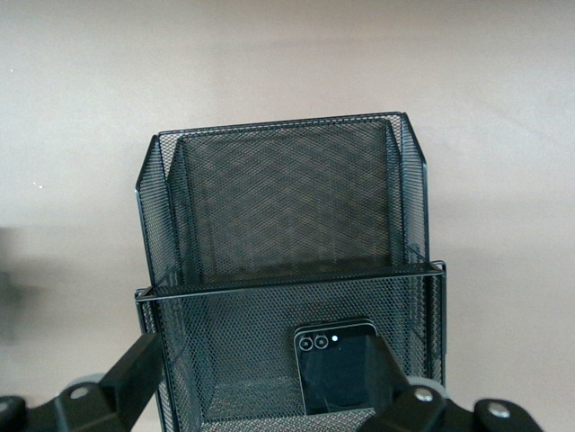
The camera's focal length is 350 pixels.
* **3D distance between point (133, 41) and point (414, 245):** 374 mm
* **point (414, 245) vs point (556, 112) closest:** Point (414, 245)
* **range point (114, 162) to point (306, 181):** 229 mm
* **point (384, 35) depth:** 386 mm
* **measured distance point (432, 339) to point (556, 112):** 308 mm
